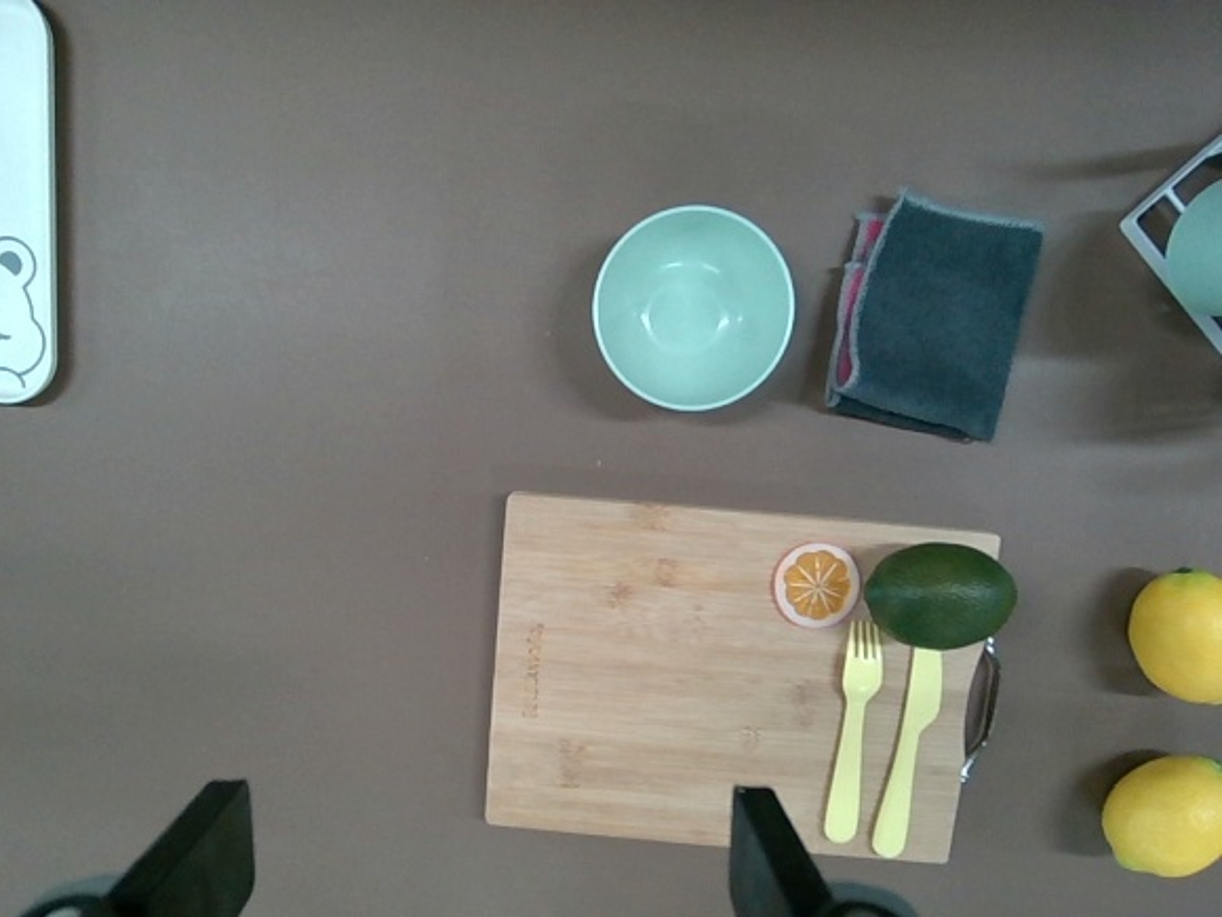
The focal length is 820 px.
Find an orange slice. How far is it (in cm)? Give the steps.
Position in the image: (816, 580)
Endpoints: (816, 542), (816, 627)
Size in pixels = 627 - 542 = 85 px
Actual size ≈ 5.7 cm
Distance = focal length * actual size / size in pixels = 820 * 5.7 / 85 = 55.0 cm
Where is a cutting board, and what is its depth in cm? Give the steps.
Position in the image: (658, 686)
Endpoints: (725, 844), (753, 512)
Size in pixels = sqrt((753 - 725)^2 + (844 - 512)^2) = 333 px
Actual size ≈ 23.8 cm
Distance = focal length * actual size / size in pixels = 820 * 23.8 / 333 = 58.6 cm
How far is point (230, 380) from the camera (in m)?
0.56
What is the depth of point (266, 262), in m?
0.55
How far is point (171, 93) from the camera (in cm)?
53.9
